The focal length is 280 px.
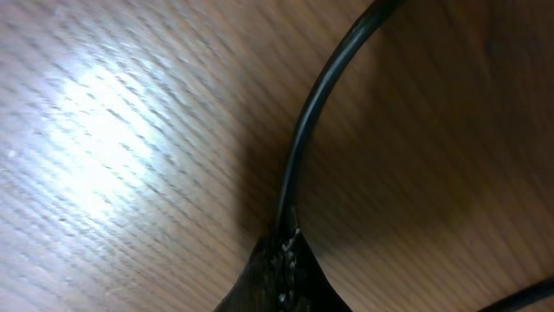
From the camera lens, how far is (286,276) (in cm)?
6.7

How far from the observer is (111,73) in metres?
0.07

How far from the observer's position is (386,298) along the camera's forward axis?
11.0cm

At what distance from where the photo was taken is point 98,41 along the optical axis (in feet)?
0.22

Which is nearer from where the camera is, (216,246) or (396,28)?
(396,28)

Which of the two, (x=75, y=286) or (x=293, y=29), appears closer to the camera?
(x=293, y=29)

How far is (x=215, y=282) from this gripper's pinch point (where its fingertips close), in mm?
23

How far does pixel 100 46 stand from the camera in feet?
0.22

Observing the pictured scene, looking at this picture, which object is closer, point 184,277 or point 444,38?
point 444,38

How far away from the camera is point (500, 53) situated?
0.07 m

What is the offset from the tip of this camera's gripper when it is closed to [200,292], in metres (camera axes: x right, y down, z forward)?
(-0.026, 0.014, 0.005)

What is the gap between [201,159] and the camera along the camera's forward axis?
0.08 meters

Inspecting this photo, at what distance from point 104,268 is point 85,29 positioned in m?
0.07

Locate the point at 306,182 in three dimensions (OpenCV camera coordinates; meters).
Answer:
(0.010, 0.008, 0.086)

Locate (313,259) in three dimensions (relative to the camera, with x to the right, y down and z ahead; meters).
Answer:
(0.010, 0.028, 0.075)

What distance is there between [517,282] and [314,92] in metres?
0.12

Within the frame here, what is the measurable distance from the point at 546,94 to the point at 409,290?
0.265ft

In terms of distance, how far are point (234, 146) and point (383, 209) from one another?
2.09 inches

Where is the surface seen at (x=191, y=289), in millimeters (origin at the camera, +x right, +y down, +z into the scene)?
(-29, 47, 99)

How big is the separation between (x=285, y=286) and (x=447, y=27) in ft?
0.25

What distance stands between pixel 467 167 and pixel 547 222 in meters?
0.04

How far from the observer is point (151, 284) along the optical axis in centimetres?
9.7

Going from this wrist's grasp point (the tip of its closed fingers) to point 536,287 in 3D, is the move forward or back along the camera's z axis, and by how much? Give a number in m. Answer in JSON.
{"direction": "forward", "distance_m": 0.020}

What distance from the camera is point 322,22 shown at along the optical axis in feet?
0.23

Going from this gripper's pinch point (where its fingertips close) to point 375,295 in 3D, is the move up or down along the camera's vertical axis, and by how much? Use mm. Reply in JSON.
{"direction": "down", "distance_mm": 20}
